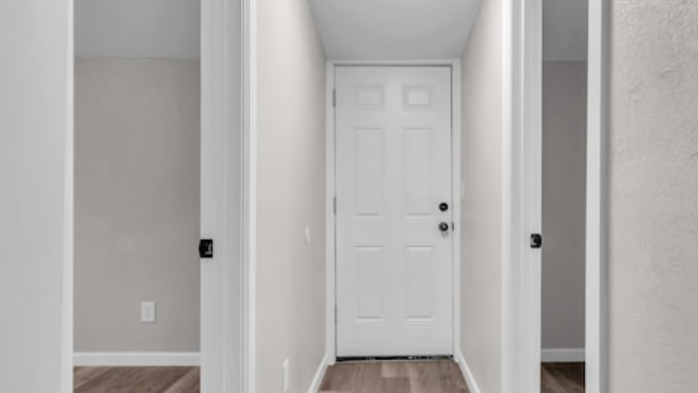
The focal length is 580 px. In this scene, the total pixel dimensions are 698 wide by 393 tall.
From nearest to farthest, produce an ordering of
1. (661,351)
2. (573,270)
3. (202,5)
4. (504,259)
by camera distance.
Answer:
1. (661,351)
2. (202,5)
3. (504,259)
4. (573,270)

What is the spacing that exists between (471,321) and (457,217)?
33.8 inches

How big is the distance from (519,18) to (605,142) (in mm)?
1282

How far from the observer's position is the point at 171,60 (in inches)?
153

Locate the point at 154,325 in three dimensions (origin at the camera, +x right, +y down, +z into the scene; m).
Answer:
(-1.28, 0.86, 3.86)

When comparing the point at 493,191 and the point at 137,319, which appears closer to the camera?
the point at 493,191

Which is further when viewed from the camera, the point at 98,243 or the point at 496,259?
the point at 98,243

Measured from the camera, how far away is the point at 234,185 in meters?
1.69

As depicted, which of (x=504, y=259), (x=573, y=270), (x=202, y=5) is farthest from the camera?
(x=573, y=270)

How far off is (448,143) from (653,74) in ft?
10.0

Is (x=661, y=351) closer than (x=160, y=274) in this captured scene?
Yes

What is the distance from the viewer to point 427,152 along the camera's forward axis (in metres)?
3.99

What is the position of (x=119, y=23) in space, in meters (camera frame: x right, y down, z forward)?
(-1.39, -1.06, 3.67)

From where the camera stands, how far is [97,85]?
3.93m

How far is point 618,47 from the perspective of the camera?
3.43 ft

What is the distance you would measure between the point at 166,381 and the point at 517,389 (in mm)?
2232

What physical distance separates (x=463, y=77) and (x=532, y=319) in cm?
215

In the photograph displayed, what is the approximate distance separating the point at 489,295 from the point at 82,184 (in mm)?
2744

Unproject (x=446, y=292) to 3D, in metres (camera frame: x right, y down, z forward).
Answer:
(0.69, 0.67, 3.96)

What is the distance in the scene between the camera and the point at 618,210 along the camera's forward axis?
1.04 metres

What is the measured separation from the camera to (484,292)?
9.30ft

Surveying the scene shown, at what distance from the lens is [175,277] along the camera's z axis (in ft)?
12.6

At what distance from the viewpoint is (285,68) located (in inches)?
95.8
